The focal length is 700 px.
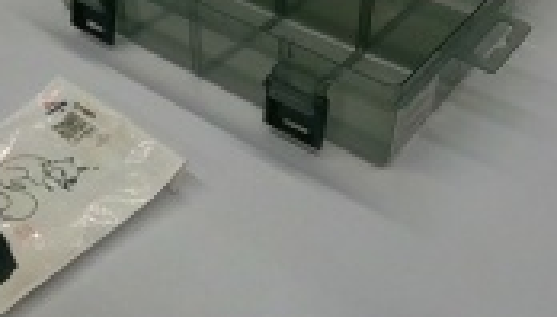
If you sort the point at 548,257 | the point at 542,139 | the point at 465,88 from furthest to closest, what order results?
the point at 465,88, the point at 542,139, the point at 548,257

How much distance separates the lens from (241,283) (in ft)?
0.772

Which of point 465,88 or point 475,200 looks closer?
point 475,200

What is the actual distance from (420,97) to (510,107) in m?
0.061

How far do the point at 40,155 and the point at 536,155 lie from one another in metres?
0.195

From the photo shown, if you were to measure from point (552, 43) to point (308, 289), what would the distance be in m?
0.192

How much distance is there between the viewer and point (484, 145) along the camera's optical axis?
28.6 cm

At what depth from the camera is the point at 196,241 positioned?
0.810ft

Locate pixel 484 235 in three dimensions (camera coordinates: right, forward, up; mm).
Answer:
(73, 252, -27)

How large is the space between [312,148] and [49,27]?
15.4cm

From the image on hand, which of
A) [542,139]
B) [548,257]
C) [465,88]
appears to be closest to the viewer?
[548,257]

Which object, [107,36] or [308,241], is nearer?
[308,241]

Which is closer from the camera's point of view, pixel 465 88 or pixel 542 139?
pixel 542 139

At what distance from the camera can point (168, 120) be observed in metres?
0.293

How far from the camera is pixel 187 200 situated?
0.261m

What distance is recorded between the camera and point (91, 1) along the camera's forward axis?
1.035 feet

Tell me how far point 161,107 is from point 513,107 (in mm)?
153

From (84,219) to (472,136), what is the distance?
0.516 feet

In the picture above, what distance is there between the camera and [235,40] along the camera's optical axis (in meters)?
0.281

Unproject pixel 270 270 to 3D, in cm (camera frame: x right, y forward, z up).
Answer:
(-0.3, 23.9, -3.7)

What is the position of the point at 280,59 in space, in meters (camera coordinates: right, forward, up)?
(0.001, 0.269, 0.039)

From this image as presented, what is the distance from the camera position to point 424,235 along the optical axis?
251 millimetres

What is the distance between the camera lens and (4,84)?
0.307m
